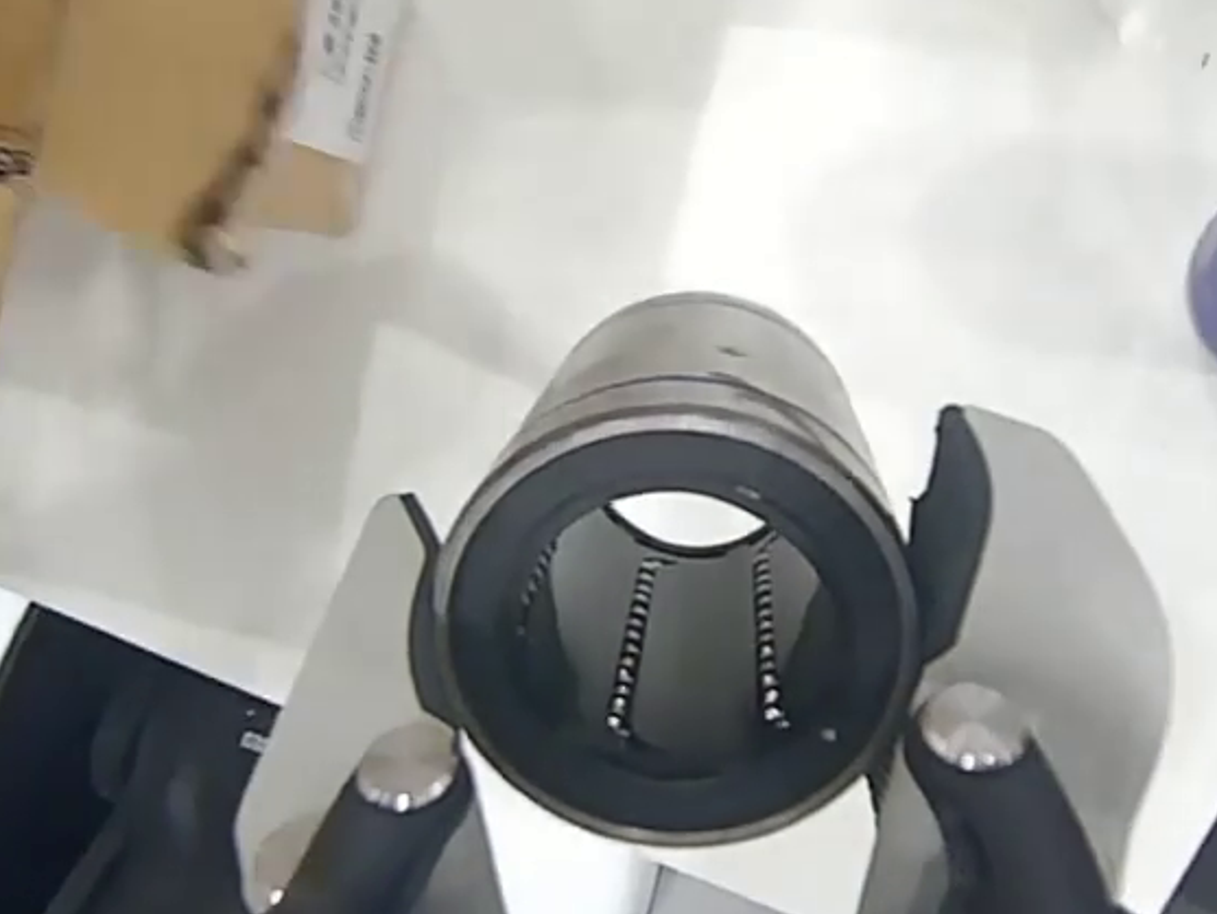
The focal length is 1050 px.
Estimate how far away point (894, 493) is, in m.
0.353
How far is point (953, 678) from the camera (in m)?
0.094
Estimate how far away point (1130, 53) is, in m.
0.324
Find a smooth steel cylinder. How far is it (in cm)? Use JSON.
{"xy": [674, 591], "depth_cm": 13.6}
